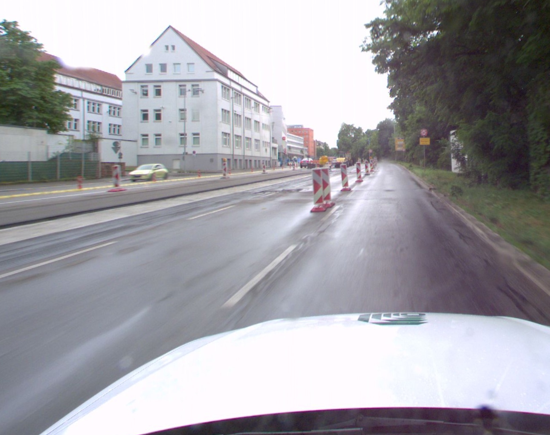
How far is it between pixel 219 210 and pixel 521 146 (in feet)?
34.6

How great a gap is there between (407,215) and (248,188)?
46.3ft

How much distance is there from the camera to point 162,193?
2003 centimetres

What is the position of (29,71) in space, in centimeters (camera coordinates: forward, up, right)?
(5861, 1818, -2889)

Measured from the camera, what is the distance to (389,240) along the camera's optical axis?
7558 mm

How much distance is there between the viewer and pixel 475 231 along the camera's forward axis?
7.78m

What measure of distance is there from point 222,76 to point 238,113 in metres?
8.28

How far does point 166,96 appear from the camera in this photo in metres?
68.3

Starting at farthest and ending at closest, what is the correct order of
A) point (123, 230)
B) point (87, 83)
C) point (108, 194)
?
1. point (87, 83)
2. point (108, 194)
3. point (123, 230)

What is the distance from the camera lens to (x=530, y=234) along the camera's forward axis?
19.7ft

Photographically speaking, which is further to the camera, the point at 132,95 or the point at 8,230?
the point at 132,95

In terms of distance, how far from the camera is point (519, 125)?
557 inches

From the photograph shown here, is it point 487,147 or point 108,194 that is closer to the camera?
point 487,147

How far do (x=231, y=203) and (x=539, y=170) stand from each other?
34.3ft

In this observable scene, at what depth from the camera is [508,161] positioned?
44.5 feet

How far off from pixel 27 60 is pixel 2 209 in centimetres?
4626

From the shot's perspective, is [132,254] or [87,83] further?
[87,83]

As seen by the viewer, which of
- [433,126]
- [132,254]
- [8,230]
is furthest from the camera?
[433,126]

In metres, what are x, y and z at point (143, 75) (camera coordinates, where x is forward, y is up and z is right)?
(68.93, 21.77, -19.28)

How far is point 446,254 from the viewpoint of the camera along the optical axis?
6303 millimetres

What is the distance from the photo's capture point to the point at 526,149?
13.2 m

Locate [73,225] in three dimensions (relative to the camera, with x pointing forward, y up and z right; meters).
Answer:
(12.12, -0.08, -4.71)

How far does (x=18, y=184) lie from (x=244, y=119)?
4925cm
